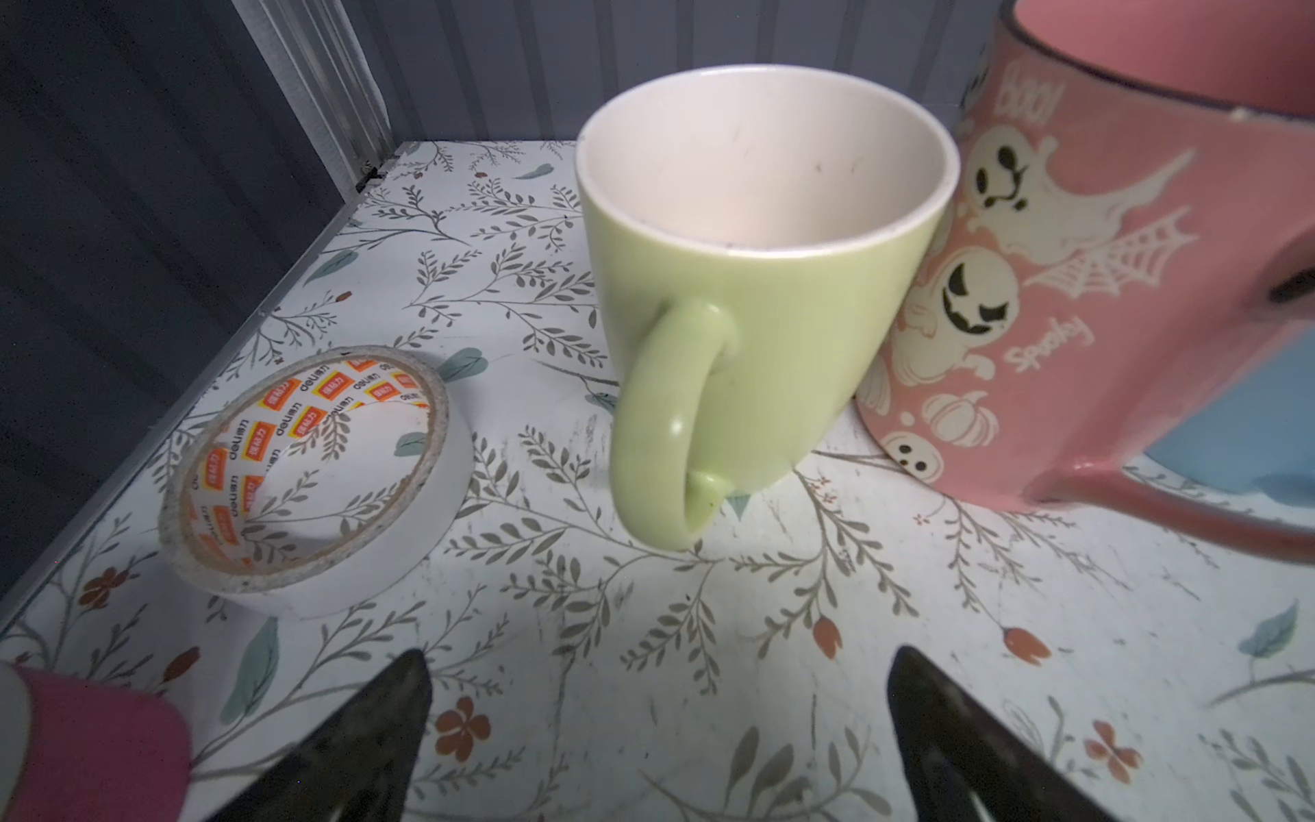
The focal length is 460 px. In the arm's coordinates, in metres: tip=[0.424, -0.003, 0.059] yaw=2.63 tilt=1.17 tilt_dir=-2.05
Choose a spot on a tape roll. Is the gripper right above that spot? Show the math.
Tape roll: at (314, 477)
Spot straight below the gripper: (663, 718)
Gap right in the image ≈ -0.133 m
Gap up in the image ≈ 0.076 m
Image right, in the arm's axes = (cos(yaw), sin(yaw)) = (cos(2.63), sin(2.63)) = (-0.872, 0.490)
Image up, in the arm's axes = (-sin(yaw), cos(yaw)) = (-0.490, -0.872)
Move = gap right · image right + gap up · image up = -0.133 · (-0.872, 0.490) + 0.076 · (-0.490, -0.872) = (0.079, -0.131) m
Target = tip + move = (0.424, -0.003) + (0.079, -0.131) = (0.503, -0.134) m
Distance to move = √(0.079² + (-0.131)²) = 0.153 m
Lined up (within 0.02 m)? 0.153 ≥ 0.02, so no
